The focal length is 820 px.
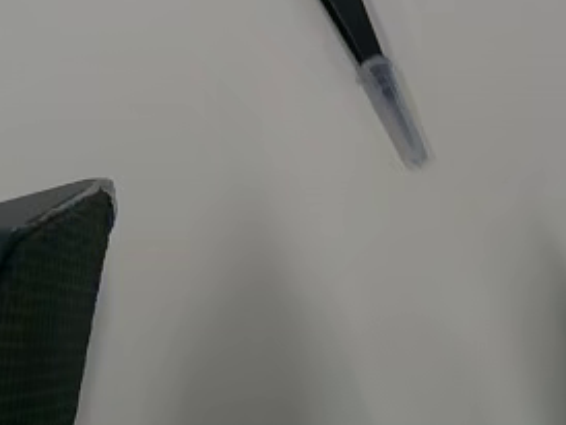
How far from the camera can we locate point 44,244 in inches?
3.14

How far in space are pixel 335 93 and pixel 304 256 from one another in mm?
36

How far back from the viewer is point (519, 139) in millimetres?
143

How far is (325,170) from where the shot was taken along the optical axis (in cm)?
14.1

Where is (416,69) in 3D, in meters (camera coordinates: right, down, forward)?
(0.026, -0.028, 0.155)

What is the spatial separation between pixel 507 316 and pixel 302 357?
0.032m

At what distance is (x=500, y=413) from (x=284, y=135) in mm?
60

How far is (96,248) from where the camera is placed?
0.099m

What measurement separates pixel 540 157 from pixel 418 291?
0.035m

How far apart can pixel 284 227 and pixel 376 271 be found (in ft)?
0.055

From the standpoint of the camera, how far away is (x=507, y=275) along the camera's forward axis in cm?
12.7

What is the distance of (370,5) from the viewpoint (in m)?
0.166

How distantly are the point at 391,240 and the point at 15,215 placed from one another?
6.7 centimetres

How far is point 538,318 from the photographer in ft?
0.404

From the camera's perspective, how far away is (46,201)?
0.090 meters

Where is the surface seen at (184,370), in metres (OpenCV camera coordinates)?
(-0.014, 0.022, 0.119)

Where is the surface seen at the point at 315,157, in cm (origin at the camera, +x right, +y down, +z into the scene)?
(0.6, -1.0, 14.3)

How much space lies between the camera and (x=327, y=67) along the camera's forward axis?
15.5 cm
